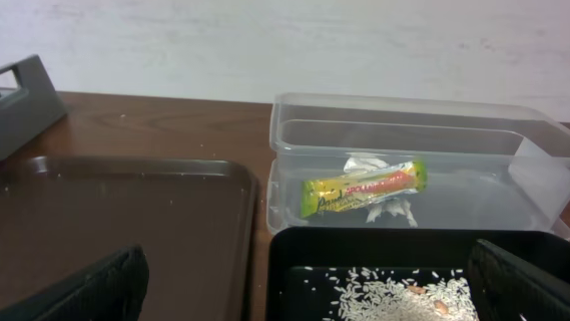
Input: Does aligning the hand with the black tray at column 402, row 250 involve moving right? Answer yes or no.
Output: Yes.
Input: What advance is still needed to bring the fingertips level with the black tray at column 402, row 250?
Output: Approximately 15.9 cm.
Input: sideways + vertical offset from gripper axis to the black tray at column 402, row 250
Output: Right by 9.1 cm and down by 13.1 cm.
